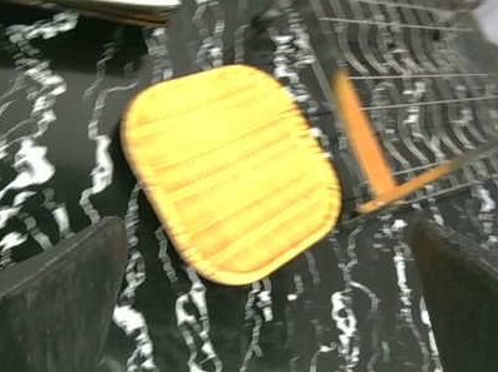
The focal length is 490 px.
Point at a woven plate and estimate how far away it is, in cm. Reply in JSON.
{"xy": [233, 172], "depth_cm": 45.9}
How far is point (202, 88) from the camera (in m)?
0.474
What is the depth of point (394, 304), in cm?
53.7
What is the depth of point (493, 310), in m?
0.095
